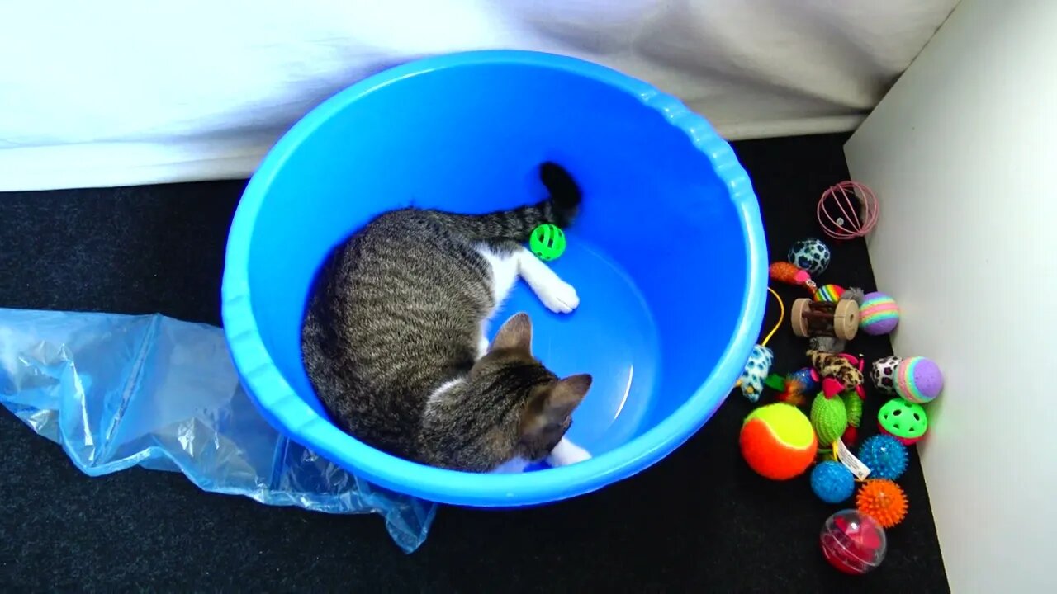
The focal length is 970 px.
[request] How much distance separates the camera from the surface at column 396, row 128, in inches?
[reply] I'd say 30.9 in.
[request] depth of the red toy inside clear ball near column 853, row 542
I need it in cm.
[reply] 76.9 cm or so.
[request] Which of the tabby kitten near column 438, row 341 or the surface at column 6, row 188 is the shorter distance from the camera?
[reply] The tabby kitten near column 438, row 341 is nearer the lens.
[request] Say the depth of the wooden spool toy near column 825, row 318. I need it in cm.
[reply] About 83.5 cm from the camera.
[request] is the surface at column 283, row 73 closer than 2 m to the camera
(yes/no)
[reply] yes
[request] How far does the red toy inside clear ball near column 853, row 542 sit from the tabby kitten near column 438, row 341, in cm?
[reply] Around 36.5 cm.
